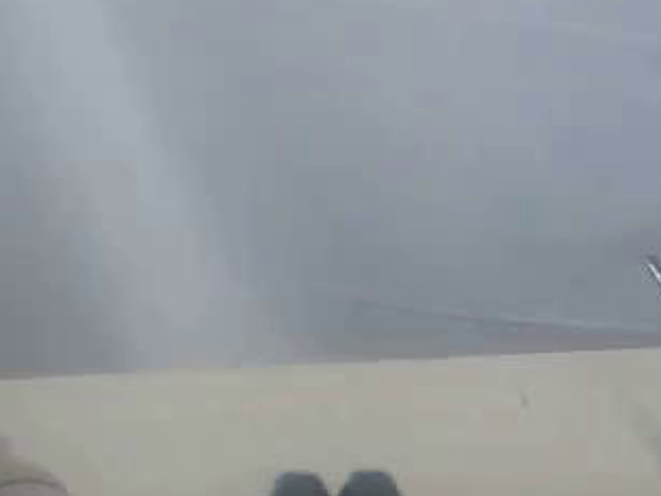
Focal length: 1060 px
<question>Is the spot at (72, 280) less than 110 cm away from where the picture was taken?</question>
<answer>Yes.</answer>
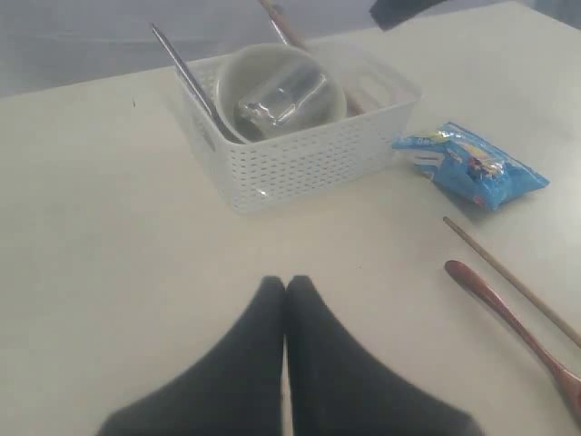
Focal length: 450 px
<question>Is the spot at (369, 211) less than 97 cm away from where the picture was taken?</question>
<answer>Yes.</answer>
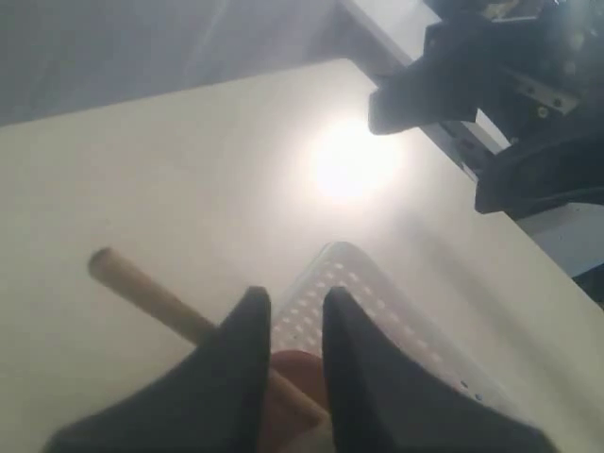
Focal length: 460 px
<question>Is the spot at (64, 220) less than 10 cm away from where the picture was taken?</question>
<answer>No.</answer>
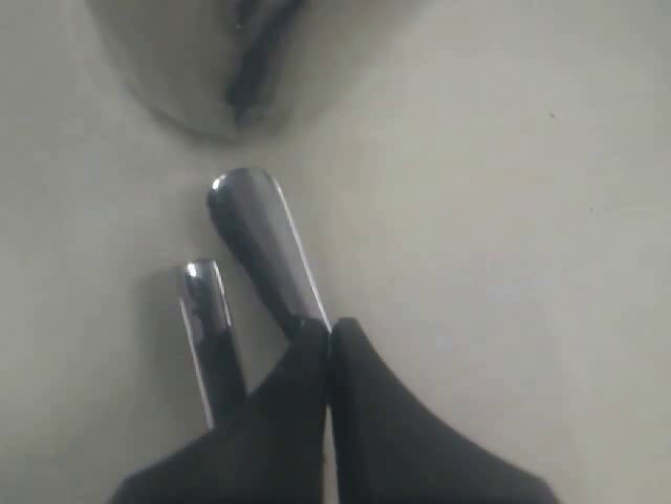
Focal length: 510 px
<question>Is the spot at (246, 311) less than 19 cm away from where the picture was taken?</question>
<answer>Yes.</answer>
